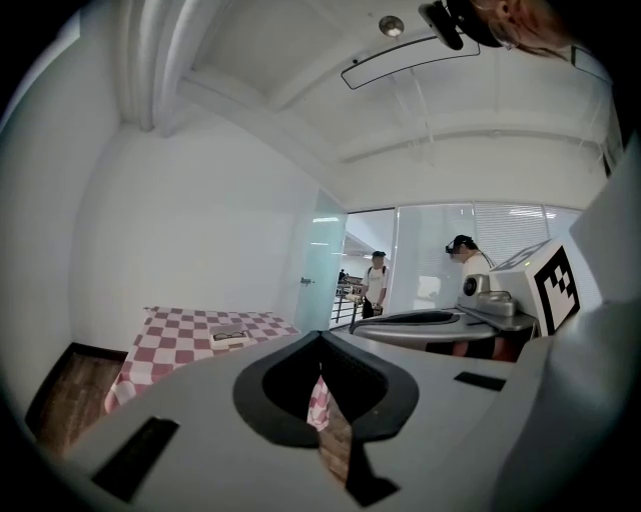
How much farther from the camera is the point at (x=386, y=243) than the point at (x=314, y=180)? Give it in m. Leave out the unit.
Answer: 0.64
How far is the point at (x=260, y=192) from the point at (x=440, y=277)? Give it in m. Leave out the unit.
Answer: 2.46
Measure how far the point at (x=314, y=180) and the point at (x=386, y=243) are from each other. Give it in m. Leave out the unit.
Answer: 1.78
